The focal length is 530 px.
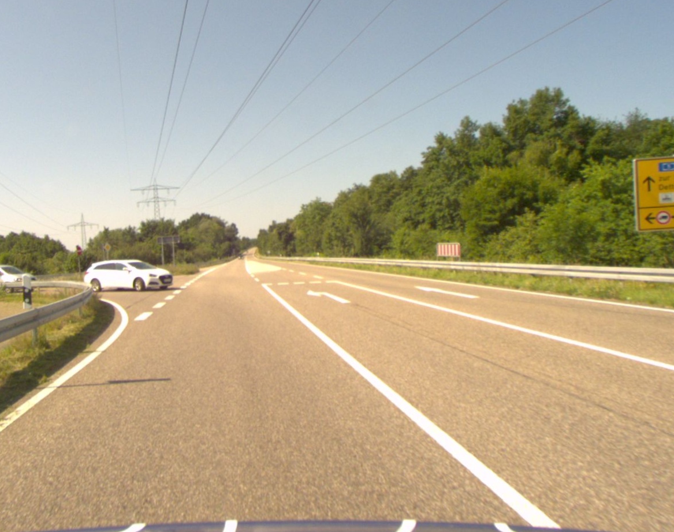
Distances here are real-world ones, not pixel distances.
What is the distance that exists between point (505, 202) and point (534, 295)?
20.5 m

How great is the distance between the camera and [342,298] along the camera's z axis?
17.7m

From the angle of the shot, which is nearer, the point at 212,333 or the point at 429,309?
the point at 212,333

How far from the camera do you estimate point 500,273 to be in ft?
68.4

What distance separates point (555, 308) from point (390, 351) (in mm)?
6799

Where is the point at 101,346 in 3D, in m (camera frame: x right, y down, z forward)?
(-4.52, 1.55, 9.35)

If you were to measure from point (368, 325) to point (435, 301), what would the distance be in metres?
4.96

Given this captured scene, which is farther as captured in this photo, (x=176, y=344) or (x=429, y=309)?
(x=429, y=309)

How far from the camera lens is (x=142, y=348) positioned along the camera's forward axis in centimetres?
905

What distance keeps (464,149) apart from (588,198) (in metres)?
26.4

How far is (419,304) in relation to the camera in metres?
15.3

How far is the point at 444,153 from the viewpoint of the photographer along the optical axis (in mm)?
60155

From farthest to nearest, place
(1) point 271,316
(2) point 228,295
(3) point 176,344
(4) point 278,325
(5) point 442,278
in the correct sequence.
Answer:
(5) point 442,278 → (2) point 228,295 → (1) point 271,316 → (4) point 278,325 → (3) point 176,344

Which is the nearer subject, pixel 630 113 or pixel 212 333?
pixel 212 333

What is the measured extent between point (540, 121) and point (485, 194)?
87.5ft

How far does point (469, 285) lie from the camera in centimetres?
2164

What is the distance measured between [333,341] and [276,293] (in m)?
10.7

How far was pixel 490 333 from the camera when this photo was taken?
33.9ft

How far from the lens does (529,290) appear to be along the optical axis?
18.0m

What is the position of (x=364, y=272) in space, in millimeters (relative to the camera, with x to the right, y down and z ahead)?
(1377, 397, 33881)

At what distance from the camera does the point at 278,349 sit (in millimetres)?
8934

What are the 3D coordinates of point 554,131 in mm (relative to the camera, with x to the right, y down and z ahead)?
(20116, -13042, 55903)

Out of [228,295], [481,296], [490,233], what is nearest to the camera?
[481,296]
